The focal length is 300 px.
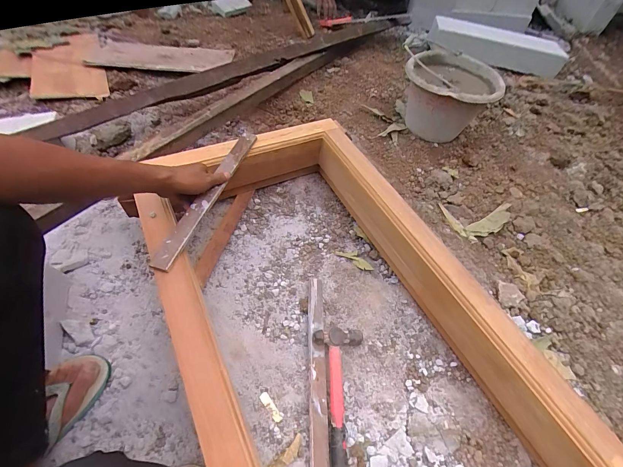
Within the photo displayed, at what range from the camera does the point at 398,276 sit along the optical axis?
2.307ft

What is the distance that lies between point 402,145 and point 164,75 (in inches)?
34.84

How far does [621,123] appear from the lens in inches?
45.92

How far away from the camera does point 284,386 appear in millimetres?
564

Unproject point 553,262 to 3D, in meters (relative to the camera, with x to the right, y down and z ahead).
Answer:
(0.615, 0.073, 0.756)

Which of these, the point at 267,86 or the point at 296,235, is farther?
the point at 267,86

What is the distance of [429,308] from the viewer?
65.0cm

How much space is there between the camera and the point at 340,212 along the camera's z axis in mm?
809

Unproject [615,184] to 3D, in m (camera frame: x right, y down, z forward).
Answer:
(0.943, -0.151, 0.923)

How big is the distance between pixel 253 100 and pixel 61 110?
0.602m

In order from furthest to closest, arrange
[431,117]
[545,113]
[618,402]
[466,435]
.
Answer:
[545,113] > [431,117] > [618,402] > [466,435]

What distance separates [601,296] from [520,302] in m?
0.216

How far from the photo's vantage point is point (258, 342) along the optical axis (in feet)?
2.001

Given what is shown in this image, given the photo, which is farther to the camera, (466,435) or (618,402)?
(618,402)

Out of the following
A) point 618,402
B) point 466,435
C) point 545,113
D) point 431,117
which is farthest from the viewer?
point 545,113

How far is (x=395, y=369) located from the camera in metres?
0.581

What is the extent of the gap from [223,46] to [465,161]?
98.6 cm

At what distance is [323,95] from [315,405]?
1.032 metres

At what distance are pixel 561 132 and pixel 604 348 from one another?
794 mm

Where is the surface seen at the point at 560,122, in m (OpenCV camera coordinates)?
(0.919, -0.411, 1.101)

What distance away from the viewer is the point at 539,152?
3.258 feet

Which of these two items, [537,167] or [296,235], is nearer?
[296,235]

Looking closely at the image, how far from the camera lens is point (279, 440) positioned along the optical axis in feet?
1.693
